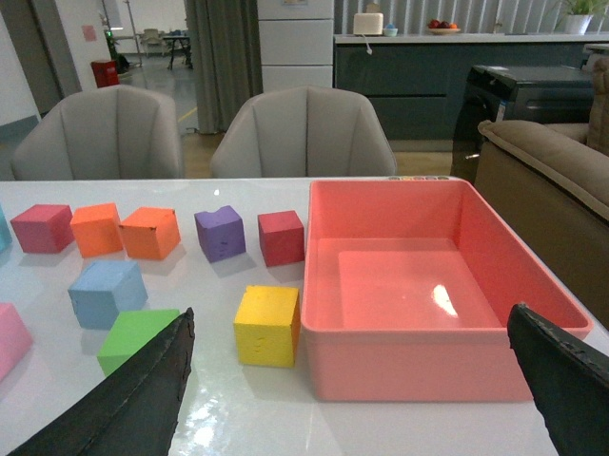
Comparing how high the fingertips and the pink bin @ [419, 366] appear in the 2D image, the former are higher.
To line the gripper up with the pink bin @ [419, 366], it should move 9.3 centimeters right and 20.1 centimeters down.
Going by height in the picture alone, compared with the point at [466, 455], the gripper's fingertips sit higher.
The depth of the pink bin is 33.5 centimeters.
